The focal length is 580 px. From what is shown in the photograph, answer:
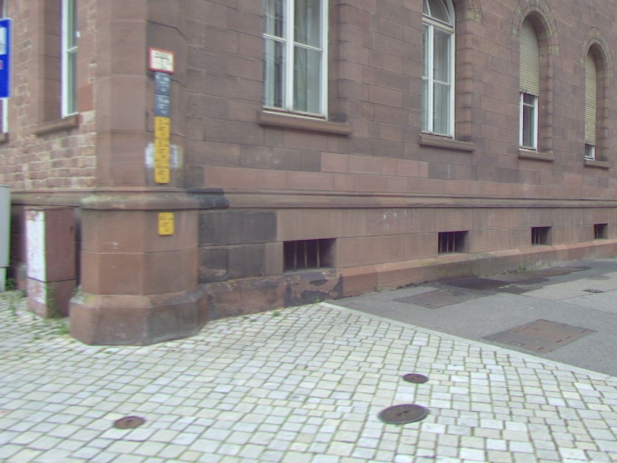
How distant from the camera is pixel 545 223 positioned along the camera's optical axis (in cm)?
1159

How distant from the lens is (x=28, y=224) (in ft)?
22.3

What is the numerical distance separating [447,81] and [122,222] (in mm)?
6569

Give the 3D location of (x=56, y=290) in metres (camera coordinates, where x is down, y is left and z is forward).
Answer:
(0.61, 2.72, 6.56)

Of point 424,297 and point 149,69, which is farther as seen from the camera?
point 424,297

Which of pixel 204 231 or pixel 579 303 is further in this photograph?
pixel 579 303

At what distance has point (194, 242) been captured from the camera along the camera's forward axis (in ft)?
19.6

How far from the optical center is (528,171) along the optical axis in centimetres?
1125

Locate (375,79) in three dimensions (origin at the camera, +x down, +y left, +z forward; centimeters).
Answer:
(-207, -95, 816)

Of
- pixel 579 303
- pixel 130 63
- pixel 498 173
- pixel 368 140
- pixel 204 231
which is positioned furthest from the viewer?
pixel 498 173

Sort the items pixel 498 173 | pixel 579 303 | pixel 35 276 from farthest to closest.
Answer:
1. pixel 498 173
2. pixel 579 303
3. pixel 35 276

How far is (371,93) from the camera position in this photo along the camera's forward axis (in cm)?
813

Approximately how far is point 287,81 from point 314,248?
2.13 meters

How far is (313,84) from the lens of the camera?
27.4ft

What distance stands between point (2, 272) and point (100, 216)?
3.67m

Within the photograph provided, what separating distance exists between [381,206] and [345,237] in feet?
2.66

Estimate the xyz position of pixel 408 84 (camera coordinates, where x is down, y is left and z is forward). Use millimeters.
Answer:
(-2122, -1510, 8597)

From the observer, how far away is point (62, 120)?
291 inches

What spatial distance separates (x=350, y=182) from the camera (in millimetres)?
7883

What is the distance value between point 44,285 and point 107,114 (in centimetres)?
209

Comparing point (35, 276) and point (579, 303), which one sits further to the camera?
point (579, 303)

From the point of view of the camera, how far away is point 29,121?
8472mm

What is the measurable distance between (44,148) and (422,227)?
5.44 meters
